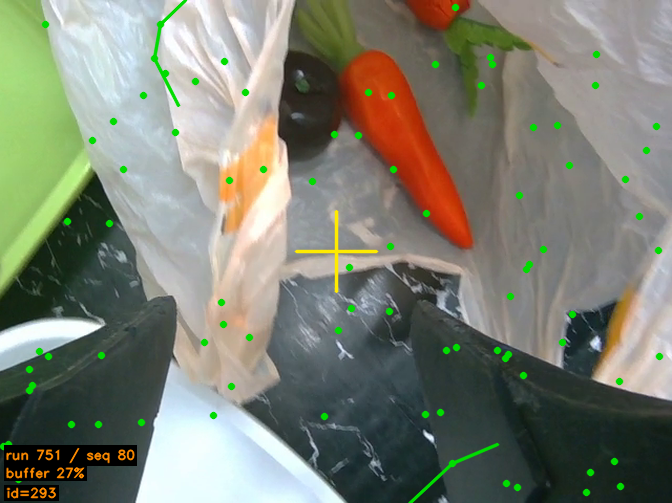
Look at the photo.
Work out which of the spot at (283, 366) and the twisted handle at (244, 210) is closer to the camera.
twisted handle at (244, 210)

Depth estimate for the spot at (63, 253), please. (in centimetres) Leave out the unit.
27.8

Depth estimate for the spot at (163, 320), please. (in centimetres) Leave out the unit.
13.3

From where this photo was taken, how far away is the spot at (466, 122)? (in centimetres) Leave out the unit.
33.8

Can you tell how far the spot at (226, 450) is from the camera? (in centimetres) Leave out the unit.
29.9

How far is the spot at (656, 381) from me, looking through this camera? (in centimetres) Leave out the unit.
15.9

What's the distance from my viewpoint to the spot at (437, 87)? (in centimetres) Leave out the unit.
33.5

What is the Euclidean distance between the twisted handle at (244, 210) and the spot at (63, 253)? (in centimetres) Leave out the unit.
19.7

